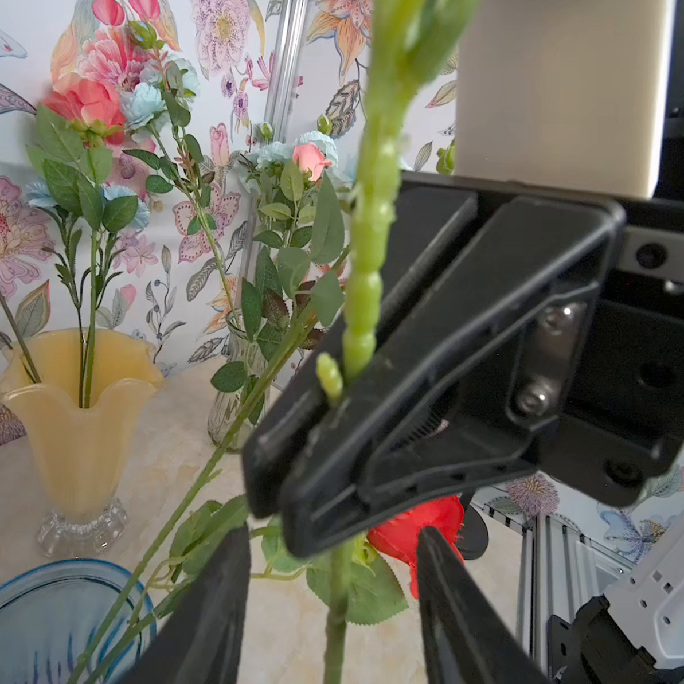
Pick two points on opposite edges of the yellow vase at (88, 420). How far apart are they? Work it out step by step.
Real span ~ 24.4 cm
Edge pixels: (60, 330), (122, 529)
Span in pixels = sqrt((122 - 60)**2 + (529 - 330)**2) = 208 px
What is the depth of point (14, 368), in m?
0.35
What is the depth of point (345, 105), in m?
0.73
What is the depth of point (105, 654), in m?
0.22
